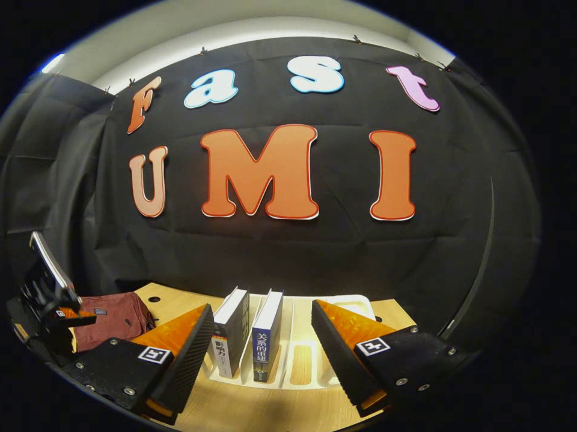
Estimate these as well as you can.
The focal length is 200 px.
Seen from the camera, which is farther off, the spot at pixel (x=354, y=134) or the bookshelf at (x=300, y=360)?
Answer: spot at pixel (x=354, y=134)
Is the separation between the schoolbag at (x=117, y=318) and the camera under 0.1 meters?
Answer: No
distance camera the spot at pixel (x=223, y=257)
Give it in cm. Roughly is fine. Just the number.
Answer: 59
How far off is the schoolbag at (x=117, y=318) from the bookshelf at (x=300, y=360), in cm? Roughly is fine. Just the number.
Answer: 53
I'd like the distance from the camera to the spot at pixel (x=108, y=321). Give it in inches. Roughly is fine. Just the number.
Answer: 11
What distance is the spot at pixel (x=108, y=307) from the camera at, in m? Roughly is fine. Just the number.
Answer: 0.32
